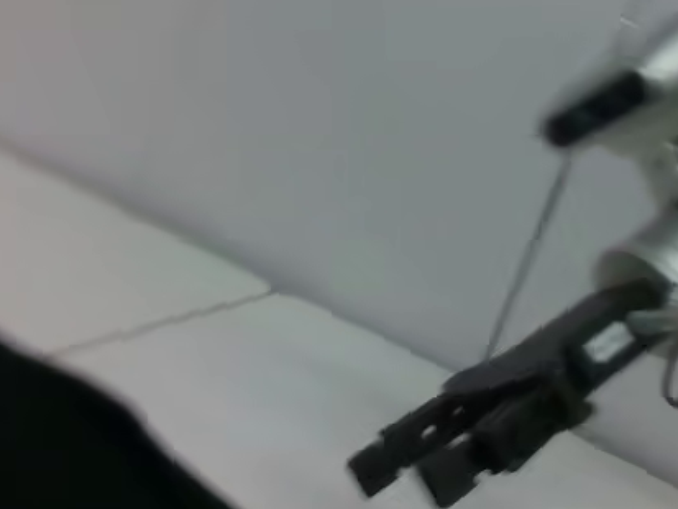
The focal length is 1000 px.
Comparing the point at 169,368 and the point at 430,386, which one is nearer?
the point at 169,368

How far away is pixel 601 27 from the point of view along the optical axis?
0.830 metres

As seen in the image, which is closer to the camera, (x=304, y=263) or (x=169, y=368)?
(x=169, y=368)

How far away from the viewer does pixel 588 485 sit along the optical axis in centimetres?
75.8

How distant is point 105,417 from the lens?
55.3cm

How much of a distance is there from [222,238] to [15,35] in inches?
12.11

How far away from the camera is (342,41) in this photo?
0.907 m

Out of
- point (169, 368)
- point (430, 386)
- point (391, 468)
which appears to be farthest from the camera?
point (430, 386)

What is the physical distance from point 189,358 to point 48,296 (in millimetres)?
114

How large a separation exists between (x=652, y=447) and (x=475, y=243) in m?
0.224

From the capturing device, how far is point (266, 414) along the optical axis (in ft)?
2.176

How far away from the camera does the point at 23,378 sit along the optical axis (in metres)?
0.576

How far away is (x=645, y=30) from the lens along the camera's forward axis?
2.689 feet

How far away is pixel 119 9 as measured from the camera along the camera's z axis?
38.54 inches

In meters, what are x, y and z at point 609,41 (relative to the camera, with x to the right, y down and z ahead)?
(0.224, -0.176, 0.829)

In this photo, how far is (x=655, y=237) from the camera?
0.507 meters

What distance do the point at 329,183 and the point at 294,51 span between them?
4.98 inches

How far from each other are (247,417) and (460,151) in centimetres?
34.7

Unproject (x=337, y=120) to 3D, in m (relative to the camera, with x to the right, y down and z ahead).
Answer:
(-0.001, -0.124, 0.918)

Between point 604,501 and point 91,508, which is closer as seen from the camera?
point 91,508

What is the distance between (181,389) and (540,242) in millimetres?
365

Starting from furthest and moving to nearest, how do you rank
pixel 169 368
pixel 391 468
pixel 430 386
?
pixel 430 386 → pixel 169 368 → pixel 391 468

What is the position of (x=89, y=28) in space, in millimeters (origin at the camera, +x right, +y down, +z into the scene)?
(-249, -226, 992)
